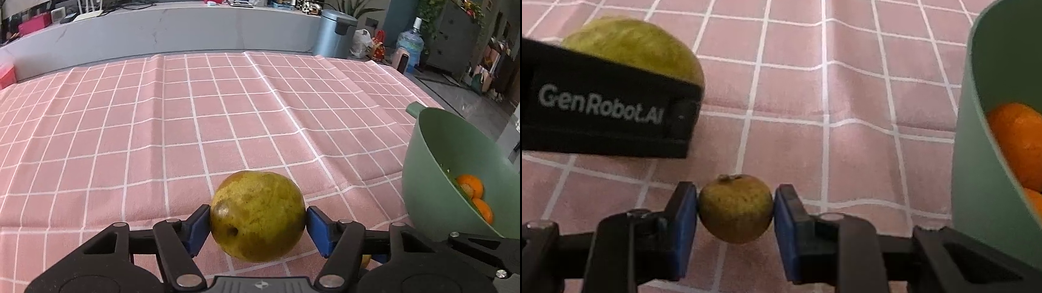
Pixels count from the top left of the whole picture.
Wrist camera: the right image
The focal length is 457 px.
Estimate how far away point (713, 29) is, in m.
0.29
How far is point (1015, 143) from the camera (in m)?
0.16
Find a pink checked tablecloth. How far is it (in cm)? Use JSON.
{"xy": [804, 41], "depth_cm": 27.8}
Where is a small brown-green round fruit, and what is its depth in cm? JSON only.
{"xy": [736, 207], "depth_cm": 13.8}
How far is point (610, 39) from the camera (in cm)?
17.6
